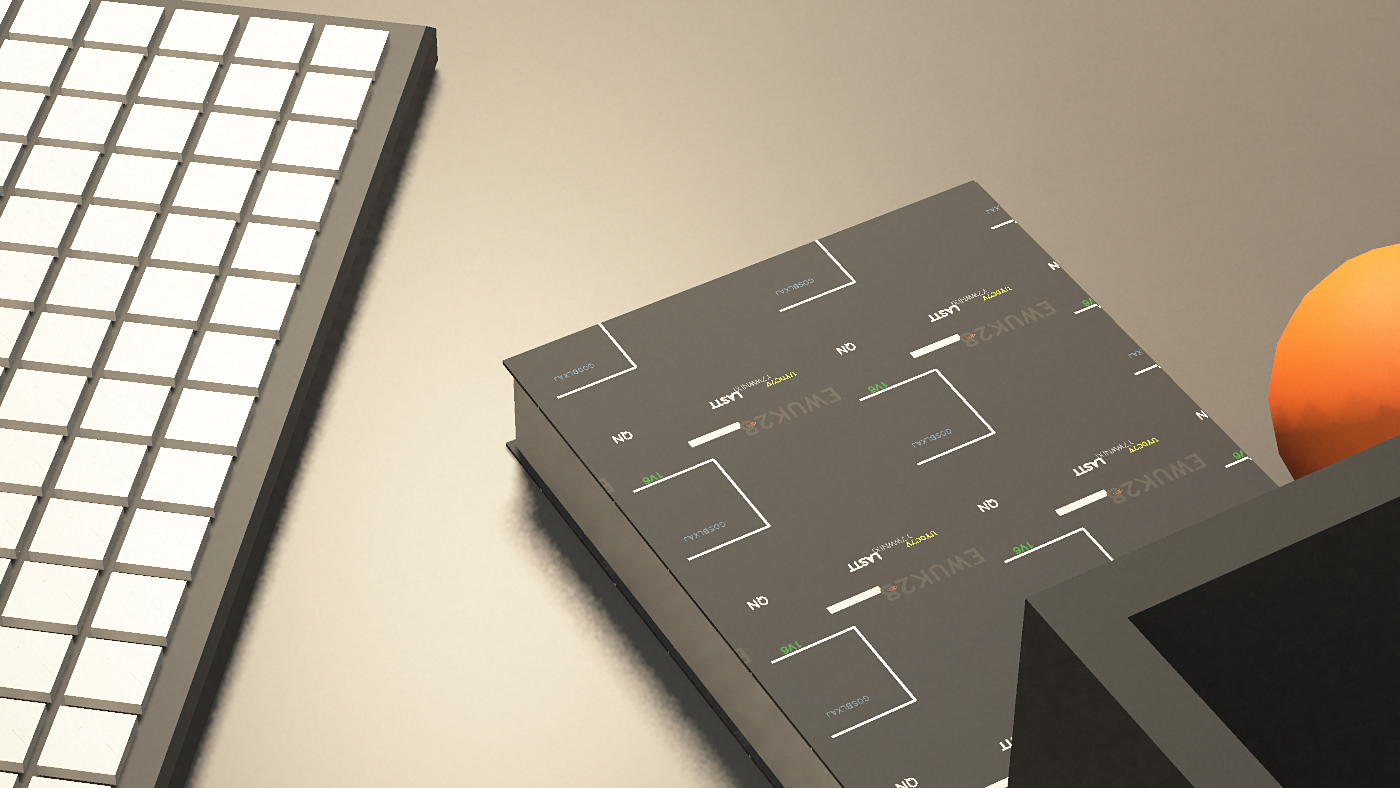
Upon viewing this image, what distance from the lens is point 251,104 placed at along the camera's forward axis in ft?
2.89

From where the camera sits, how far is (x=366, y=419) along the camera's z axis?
826mm

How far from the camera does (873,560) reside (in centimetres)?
75.8

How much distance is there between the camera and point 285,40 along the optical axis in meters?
0.90

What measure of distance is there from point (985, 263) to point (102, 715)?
225 millimetres

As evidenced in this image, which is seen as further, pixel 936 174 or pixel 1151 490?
pixel 936 174

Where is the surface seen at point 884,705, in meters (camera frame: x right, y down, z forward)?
(0.037, 0.062, 0.729)

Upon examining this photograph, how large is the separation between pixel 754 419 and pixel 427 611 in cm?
8.1

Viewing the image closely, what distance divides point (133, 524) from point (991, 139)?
244mm

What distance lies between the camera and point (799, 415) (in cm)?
79.0

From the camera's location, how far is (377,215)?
0.87m

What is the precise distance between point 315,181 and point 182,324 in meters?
0.06

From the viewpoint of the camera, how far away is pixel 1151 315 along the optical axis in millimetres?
853

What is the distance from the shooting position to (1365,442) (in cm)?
76.0

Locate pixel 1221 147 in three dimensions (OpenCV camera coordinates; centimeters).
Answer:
(12.8, -6.0, 89.8)

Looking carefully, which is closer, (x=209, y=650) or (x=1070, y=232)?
(x=209, y=650)

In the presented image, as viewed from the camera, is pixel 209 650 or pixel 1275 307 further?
pixel 1275 307

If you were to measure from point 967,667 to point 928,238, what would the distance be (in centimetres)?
13.2

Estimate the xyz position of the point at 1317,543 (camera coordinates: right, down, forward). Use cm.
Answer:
(9.5, 2.3, 56.4)

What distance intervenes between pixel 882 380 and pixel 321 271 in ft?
0.45

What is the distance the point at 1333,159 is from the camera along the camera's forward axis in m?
0.90
